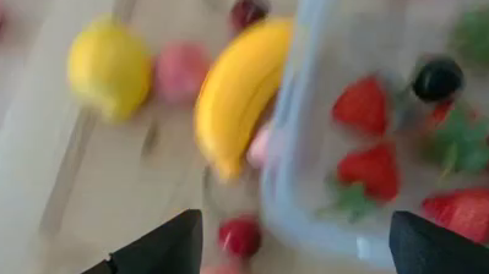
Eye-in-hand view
- If this image were shown on a transparent display and viewed from its back, is the red strawberry at (463, 208) to the left or right of the smooth curved banana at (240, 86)?
- Left.
- Starting at the yellow lemon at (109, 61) and applying the offset to the red strawberry at (463, 208) twice, on which side of the red strawberry at (463, 208) do you land, right or left?
- Right.
- Viewing this photo the right way up, on which side of the yellow lemon does the smooth curved banana appear: left or right?
- Right.
- Reading the image from its top edge downward, does the yellow lemon come after the red strawberry at (463, 208)?
- No.
